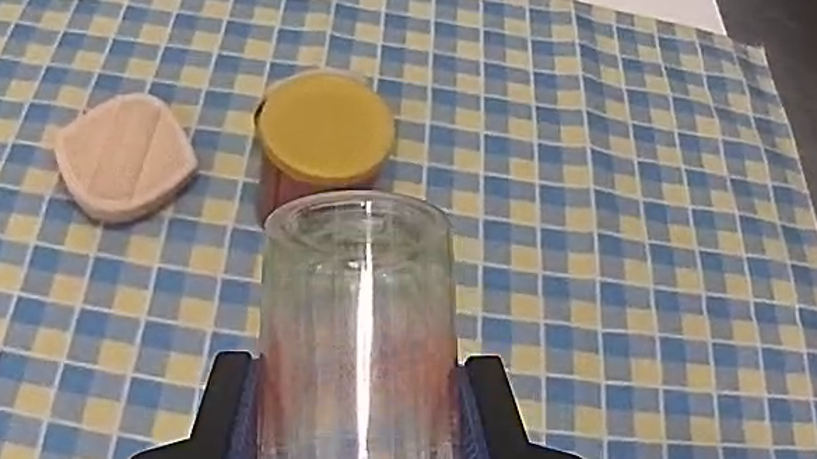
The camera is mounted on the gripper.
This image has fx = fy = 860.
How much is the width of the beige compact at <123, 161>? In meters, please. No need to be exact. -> 0.06 m
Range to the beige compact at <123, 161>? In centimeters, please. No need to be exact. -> 38 cm
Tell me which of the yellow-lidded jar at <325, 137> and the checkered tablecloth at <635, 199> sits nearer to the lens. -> the yellow-lidded jar
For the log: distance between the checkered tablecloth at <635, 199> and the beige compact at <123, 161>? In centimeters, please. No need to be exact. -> 26 cm
